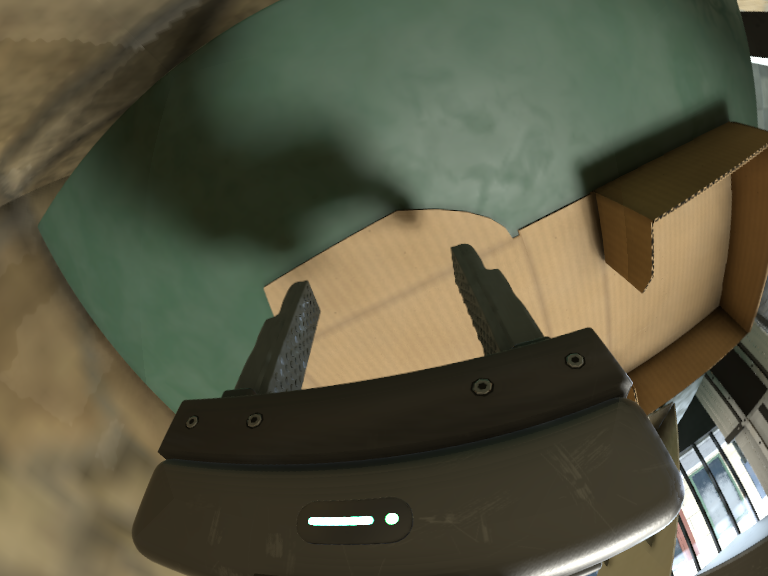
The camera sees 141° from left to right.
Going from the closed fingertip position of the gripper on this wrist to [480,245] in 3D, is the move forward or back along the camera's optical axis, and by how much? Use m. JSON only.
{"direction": "forward", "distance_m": 0.046}

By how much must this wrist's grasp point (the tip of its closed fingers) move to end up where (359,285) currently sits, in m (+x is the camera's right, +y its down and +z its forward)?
(-0.016, 0.002, 0.059)

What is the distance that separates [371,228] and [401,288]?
4.8cm

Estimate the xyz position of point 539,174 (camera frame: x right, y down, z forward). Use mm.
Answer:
(101, -74, 176)

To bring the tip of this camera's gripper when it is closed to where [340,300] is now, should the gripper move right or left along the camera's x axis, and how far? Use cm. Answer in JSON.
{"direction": "left", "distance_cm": 3.0}

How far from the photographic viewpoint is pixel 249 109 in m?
0.15

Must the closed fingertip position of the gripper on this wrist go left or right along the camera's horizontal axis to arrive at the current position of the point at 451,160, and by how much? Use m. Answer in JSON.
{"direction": "right", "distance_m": 0.041}

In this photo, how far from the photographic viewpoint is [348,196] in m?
0.18

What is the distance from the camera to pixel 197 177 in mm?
170

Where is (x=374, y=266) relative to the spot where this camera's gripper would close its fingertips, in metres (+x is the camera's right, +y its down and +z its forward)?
(-0.005, -0.010, 0.052)

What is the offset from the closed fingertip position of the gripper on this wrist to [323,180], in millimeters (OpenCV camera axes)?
(-35, -61, 25)

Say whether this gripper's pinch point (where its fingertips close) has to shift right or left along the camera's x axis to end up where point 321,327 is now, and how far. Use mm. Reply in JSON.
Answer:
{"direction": "left", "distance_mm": 46}

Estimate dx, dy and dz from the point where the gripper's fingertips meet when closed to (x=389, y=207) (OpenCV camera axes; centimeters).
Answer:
(0.4, -4.6, 3.5)

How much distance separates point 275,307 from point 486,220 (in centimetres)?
16.0

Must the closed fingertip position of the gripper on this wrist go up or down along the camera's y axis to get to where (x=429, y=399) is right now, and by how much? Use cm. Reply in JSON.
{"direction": "down", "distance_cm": 2.6}

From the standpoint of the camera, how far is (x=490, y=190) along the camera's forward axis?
0.18 metres

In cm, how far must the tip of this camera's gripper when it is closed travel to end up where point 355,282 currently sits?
6.1

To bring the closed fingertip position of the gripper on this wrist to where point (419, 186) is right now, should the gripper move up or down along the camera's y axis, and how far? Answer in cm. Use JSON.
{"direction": "up", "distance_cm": 5.8}

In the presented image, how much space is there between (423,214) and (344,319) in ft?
0.31

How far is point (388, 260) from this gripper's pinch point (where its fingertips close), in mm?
52
